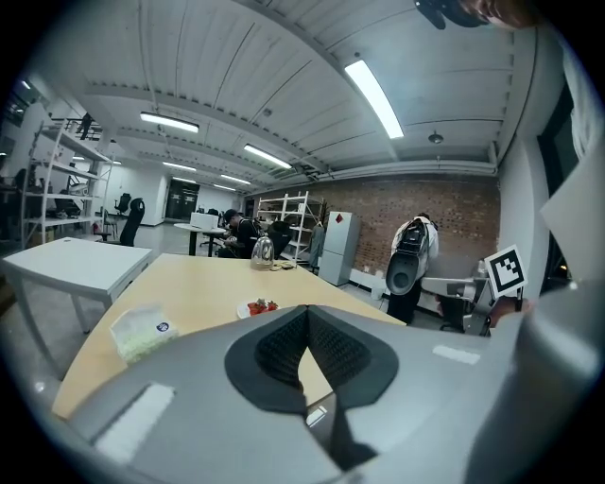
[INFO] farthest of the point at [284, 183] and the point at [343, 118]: the point at [284, 183]
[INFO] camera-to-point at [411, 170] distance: 2.14 m
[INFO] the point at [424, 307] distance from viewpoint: 2.01 m
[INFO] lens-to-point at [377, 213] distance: 2.85 m
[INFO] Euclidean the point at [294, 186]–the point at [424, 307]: 4.99 m
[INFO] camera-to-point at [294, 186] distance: 4.93 m
